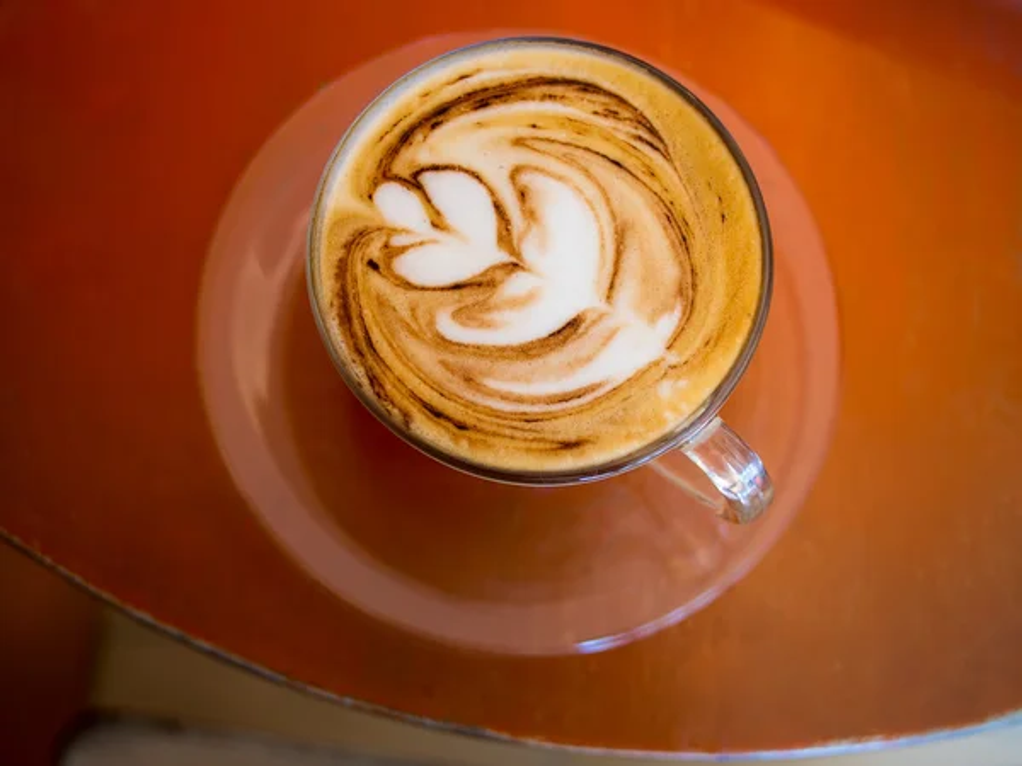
Which object lies further away from the lens, point (1005, 108) or the espresso drink?

Point (1005, 108).

Which object lies further away from the lens, the glass coffee cup or point (833, 555)?

Point (833, 555).

Which object lies further away from the lens, point (736, 34) or the cup handle?

Point (736, 34).

Could you estimate how far the saucer is from the camera?

Approx. 29.4 cm.

